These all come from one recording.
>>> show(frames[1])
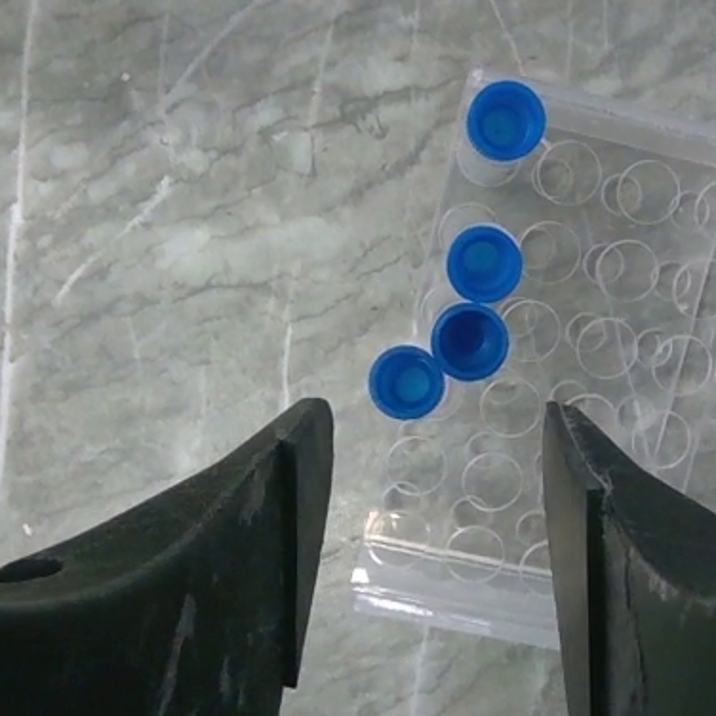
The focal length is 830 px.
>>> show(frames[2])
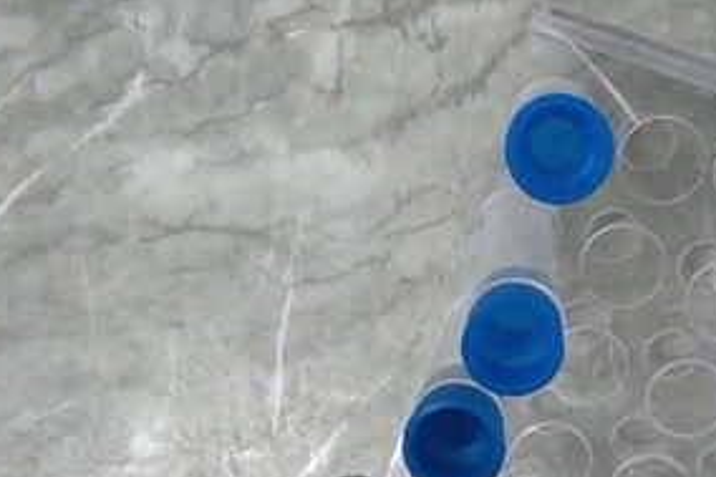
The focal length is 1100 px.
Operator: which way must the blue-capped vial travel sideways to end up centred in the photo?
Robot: Left
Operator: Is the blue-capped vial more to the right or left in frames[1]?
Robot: Right
